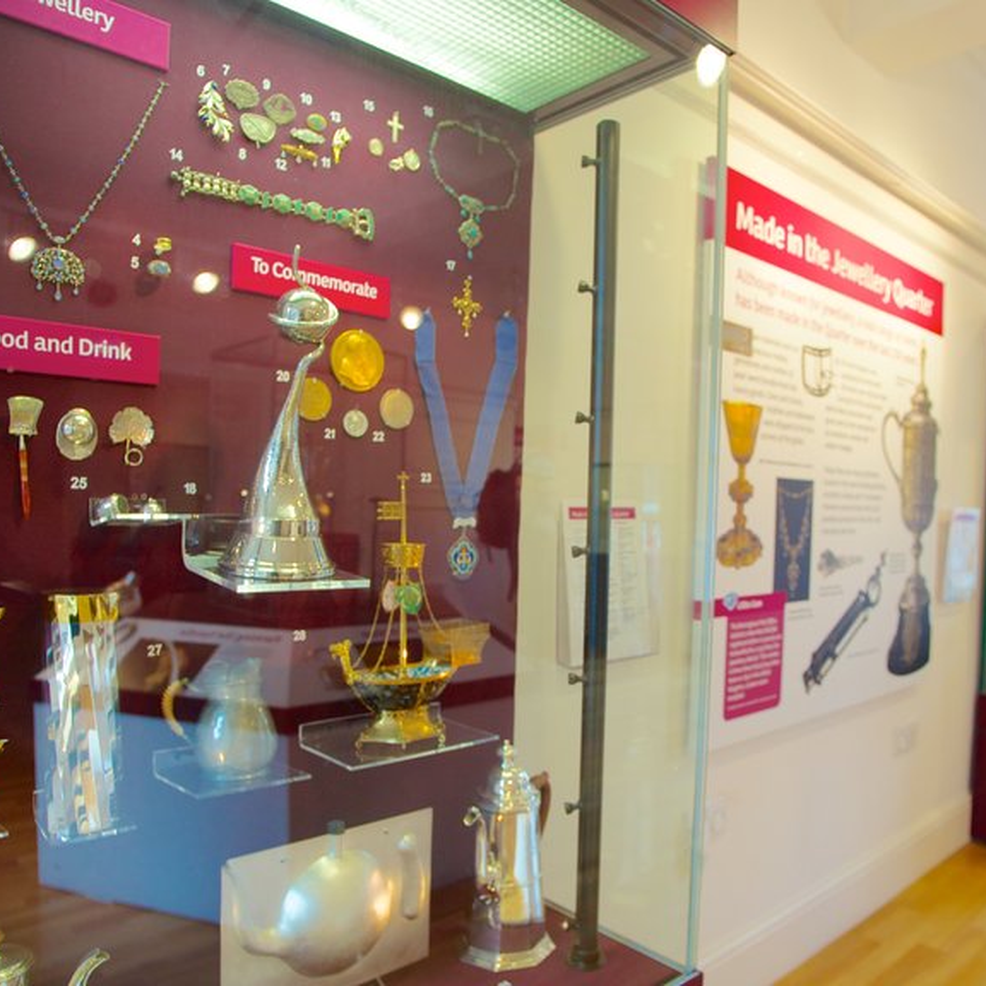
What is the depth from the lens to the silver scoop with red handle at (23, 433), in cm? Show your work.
Opposite edges: (25, 395), (25, 519)
True span parallel to the image plane ≈ 14.1 cm
Span in pixels = 519 - 395 = 124 px
Focal length ≈ 840 px
Depth = focal length × true span / span in pixels = 840 × 14.1 / 124 = 95.5 cm
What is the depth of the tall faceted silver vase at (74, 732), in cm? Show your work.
Opposite edges: (79, 593), (79, 838)
True span parallel to the image plane ≈ 28.5 cm
Span in pixels = 838 - 593 = 245 px
Depth = focal length × true span / span in pixels = 840 × 28.5 / 245 = 97.7 cm
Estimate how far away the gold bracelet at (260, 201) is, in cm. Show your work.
Opposite edges: (169, 175), (375, 228)
True span parallel to the image plane ≈ 29.0 cm
Span in pixels = √((375 - 169)² + (228 - 175)²) = 213 px
Depth = focal length × true span / span in pixels = 840 × 29.0 / 213 = 114.4 cm
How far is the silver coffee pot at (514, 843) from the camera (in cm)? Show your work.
Opposite edges: (510, 741), (508, 973)
True span parallel to the image plane ≈ 36.8 cm
Span in pixels = √((510 - 508)² + (973 - 741)²) = 232 px
Depth = focal length × true span / span in pixels = 840 × 36.8 / 232 = 133.2 cm
